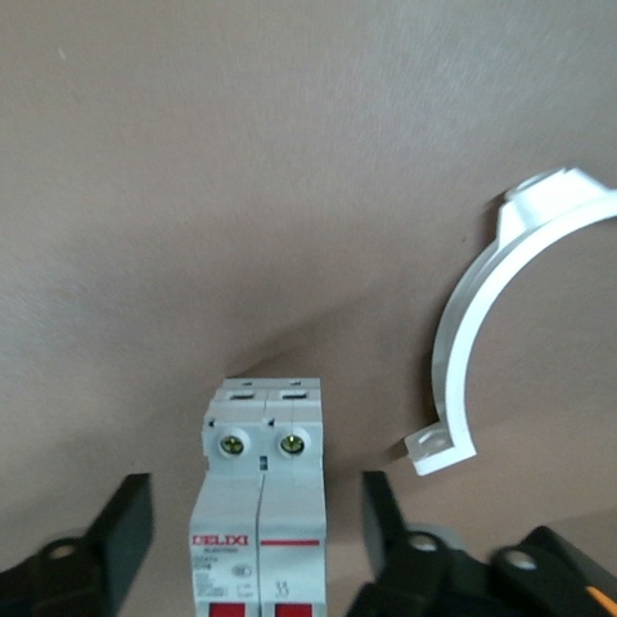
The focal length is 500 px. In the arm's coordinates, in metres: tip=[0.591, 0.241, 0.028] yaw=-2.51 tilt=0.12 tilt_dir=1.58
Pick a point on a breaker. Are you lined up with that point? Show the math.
Breaker: pixel (261, 516)
Spot straight below the gripper: (255, 491)
Gap right in the picture ≈ 0.006 m
Gap up in the picture ≈ 0.014 m, ignoring height (the point only appears below the landing spot because of the viewpoint)
Picture right, in the arm's axes = (cos(yaw), sin(yaw)) = (cos(-2.51), sin(-2.51)) = (-0.807, -0.590)
Picture up, in the arm's axes = (-sin(yaw), cos(yaw)) = (0.590, -0.807)
Move = gap right · picture right + gap up · picture up = 0.006 · (-0.807, -0.590) + 0.014 · (0.590, -0.807) = (0.003, -0.015) m
Goal = tip + move = (0.591, 0.241) + (0.003, -0.015) = (0.594, 0.226) m
Length of the move = √(0.003² + (-0.015)²) = 0.015 m
Lined up (within 0.02 m)? 0.015 < 0.02, so yes
